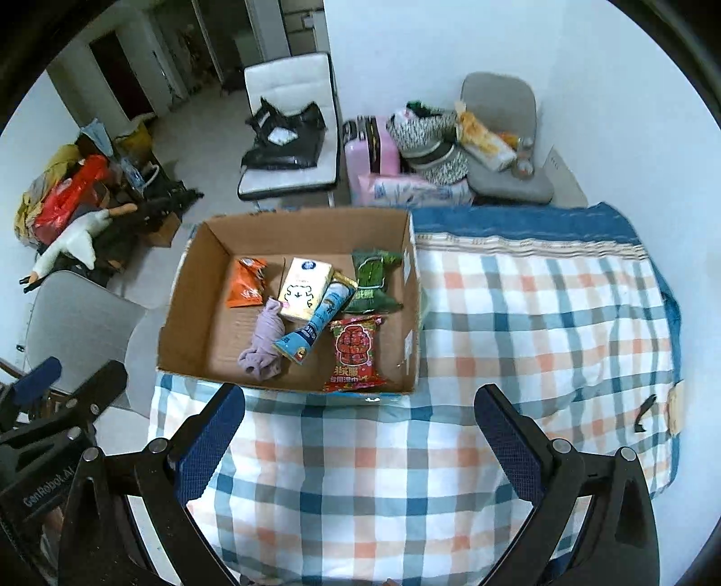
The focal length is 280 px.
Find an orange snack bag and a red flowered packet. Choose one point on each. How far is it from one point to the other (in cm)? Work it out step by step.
Orange snack bag: at (248, 283), depth ~ 40.6 cm
Red flowered packet: at (354, 334), depth ~ 38.4 cm
Difference in the image plane ~ 18.0 cm
Depth difference = 40.6 - 38.4 = 2.2 cm
Straight-line distance = sqrt(difference in the image plane**2 + depth difference**2) = sqrt(18.0**2 + 2.2**2) = 18.1 cm
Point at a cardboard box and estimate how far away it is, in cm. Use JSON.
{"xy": [203, 336], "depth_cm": 41.1}
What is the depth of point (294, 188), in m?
1.010
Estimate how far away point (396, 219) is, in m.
0.391
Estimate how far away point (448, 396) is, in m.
0.364
